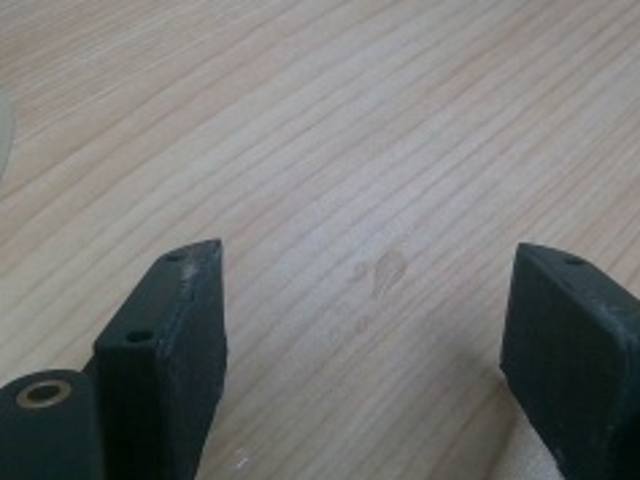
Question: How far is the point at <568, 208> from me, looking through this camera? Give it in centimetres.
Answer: around 13.0 cm

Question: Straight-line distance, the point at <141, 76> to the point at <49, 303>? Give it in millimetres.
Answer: around 66 mm

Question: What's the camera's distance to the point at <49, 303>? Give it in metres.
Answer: around 0.116 m

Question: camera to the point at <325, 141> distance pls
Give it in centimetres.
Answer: around 14.0 cm

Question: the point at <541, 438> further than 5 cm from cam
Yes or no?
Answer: yes

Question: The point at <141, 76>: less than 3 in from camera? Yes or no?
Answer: no

